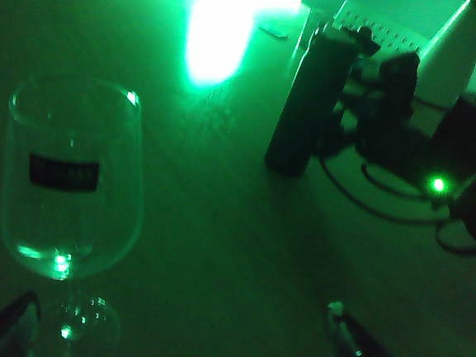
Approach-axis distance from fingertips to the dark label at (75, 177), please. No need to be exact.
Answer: 8 centimeters.
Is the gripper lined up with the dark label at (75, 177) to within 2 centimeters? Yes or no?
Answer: No.
